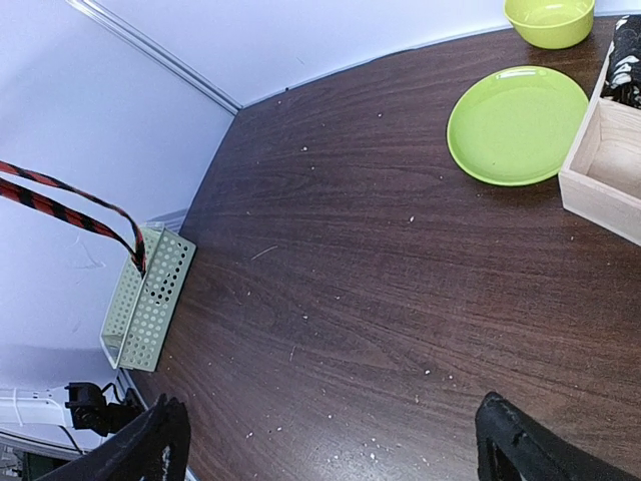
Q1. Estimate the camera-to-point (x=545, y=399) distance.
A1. 19.0 centimeters

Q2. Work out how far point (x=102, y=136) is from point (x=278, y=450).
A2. 72.8 centimeters

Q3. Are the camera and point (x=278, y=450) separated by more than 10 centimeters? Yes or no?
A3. yes

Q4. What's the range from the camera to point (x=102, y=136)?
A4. 64.0 centimeters

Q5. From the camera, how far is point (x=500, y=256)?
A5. 26.0 centimeters

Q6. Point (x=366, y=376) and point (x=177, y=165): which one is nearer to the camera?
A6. point (x=366, y=376)

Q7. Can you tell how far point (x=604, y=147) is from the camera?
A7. 21.8 centimeters

